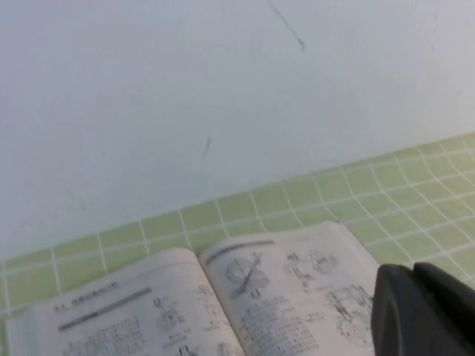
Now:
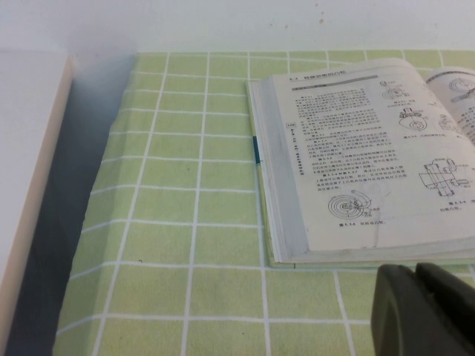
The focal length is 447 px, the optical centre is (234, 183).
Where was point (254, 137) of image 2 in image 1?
out of view
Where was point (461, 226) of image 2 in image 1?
out of view
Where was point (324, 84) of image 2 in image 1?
[95, 312]
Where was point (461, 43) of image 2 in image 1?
[234, 188]
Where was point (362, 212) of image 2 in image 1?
out of view
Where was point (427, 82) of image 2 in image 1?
[206, 266]
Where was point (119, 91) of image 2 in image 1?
out of view
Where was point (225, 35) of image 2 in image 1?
out of view
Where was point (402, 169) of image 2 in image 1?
out of view
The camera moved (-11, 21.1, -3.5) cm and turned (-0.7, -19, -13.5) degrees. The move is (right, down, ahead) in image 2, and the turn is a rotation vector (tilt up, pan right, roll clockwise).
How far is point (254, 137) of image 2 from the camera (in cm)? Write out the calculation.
Match in image 1: out of view, so can't triangulate
Depth by eye ≈ 44.3 cm
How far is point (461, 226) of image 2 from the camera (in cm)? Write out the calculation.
Match in image 1: out of view, so can't triangulate
Depth by eye ≈ 31.9 cm
